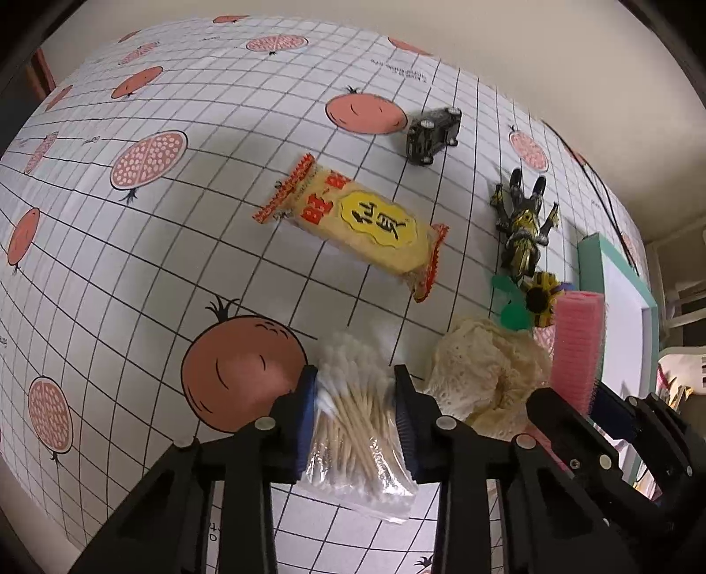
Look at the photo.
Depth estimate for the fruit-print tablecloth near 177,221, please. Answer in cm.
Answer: The camera sees the fruit-print tablecloth near 177,221 at a depth of 13.2 cm.
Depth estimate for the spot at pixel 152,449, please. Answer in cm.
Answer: The camera sees the spot at pixel 152,449 at a depth of 10.0 cm.
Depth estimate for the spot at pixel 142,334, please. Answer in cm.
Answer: The camera sees the spot at pixel 142,334 at a depth of 11.3 cm.
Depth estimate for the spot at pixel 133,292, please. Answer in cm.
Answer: The camera sees the spot at pixel 133,292 at a depth of 11.5 cm.
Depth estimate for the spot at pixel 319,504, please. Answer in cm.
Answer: The camera sees the spot at pixel 319,504 at a depth of 12.2 cm.
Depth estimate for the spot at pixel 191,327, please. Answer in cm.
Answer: The camera sees the spot at pixel 191,327 at a depth of 12.4 cm.
